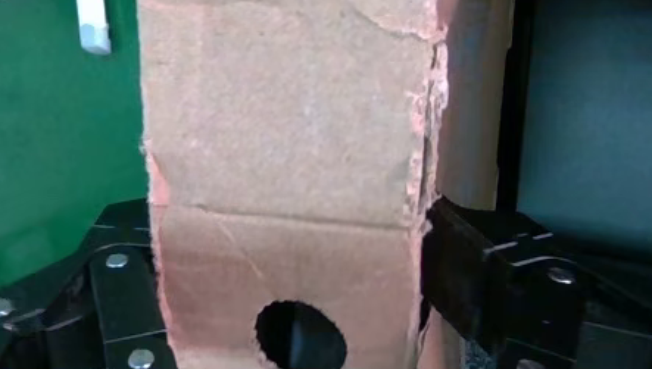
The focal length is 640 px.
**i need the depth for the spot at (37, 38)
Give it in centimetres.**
114.8 cm

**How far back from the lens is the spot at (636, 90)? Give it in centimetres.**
35.2 cm

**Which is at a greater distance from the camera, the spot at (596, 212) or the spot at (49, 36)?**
the spot at (49, 36)

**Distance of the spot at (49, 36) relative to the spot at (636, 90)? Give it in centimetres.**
106.0 cm

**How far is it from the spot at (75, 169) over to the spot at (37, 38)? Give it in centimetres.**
27.2 cm

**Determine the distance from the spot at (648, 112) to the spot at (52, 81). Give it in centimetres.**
109.3 cm

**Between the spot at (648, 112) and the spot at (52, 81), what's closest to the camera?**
the spot at (648, 112)

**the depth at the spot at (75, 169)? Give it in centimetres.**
125.4 cm

